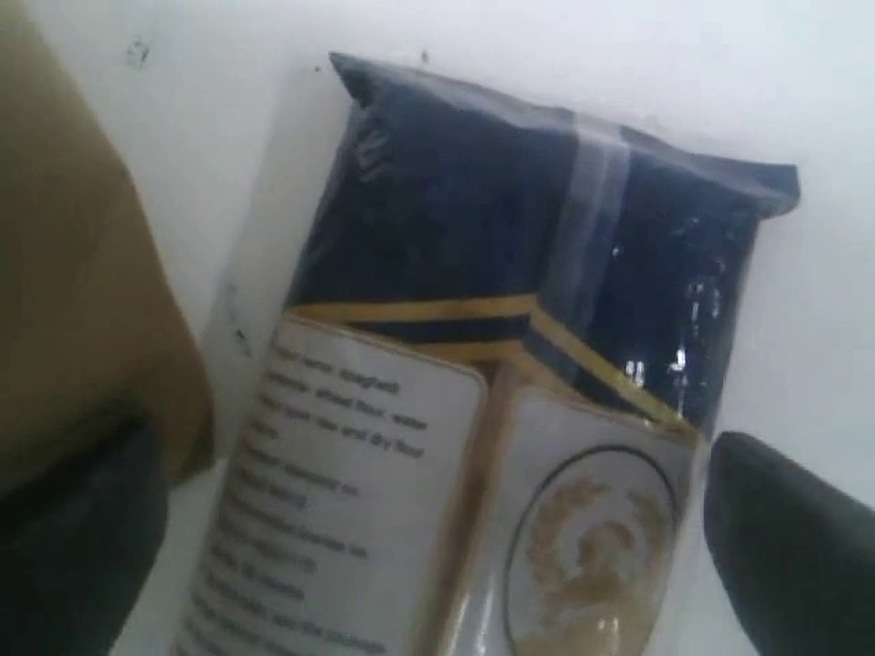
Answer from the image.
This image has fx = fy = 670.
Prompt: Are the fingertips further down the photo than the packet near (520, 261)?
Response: Yes.

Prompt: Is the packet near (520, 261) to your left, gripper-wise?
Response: No

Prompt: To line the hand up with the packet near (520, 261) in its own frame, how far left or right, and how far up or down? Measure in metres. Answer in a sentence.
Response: To line the gripper up with the packet near (520, 261) in its own frame, it should move 0.015 metres right and 0.037 metres up.

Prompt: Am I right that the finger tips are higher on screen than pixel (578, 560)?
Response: Yes.

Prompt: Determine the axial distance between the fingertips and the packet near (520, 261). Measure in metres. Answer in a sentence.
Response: The approach depth from the fingertips to the packet near (520, 261) is about 0.010 metres.

